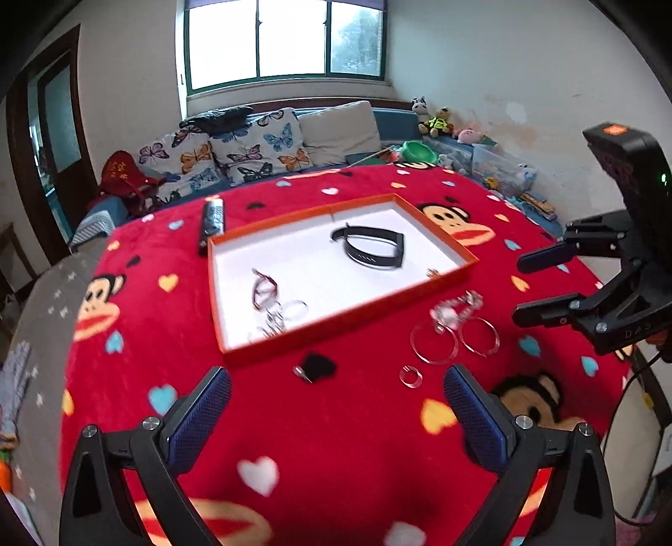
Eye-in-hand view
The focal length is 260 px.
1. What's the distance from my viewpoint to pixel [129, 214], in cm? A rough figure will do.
110 cm, roughly.
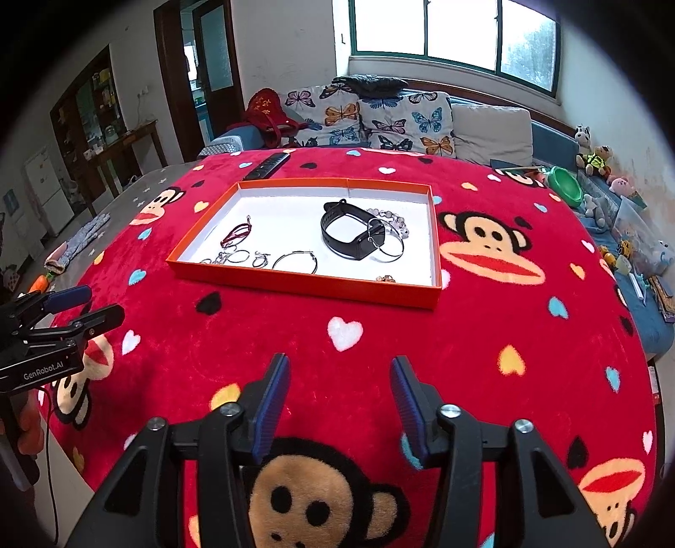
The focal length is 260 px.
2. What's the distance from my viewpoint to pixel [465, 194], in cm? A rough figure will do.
37 cm, roughly.
